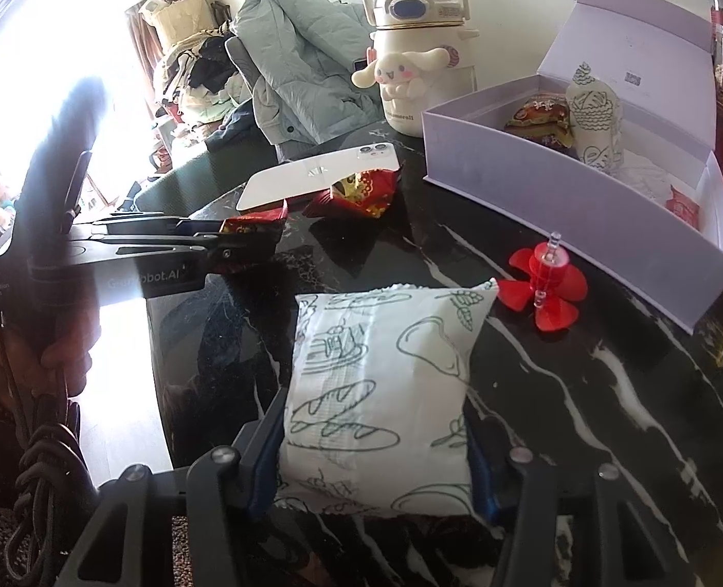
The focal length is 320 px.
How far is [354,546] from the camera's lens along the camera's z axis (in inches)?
3.85

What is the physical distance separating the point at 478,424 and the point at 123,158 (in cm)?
378.6

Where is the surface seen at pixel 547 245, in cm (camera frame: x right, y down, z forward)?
(9.1, -2.5, 13.4)

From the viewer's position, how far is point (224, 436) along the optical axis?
5.52 inches

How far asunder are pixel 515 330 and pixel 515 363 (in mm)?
19

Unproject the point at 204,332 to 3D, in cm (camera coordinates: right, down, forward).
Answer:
(-10.3, 2.4, 18.8)

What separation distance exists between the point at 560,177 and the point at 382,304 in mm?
131

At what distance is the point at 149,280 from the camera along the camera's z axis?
0.106 meters

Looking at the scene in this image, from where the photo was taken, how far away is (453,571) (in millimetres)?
83

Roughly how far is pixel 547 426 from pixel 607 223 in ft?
0.376

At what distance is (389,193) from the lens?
199mm

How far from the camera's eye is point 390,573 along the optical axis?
0.286 ft

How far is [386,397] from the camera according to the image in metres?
0.081

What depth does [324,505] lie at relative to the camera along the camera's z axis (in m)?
0.083

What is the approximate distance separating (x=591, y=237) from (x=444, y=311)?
0.127 meters

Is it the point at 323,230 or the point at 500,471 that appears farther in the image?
the point at 323,230

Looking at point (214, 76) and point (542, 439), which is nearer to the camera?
point (542, 439)

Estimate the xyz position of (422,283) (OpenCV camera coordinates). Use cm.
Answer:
(3.4, -0.6, 17.4)

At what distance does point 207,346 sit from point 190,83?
88.38 inches

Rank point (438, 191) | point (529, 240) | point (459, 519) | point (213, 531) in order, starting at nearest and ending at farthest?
point (213, 531)
point (459, 519)
point (529, 240)
point (438, 191)

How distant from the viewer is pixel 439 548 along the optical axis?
91 millimetres

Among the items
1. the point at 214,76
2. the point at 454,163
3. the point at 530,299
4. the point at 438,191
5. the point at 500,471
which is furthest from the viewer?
the point at 214,76
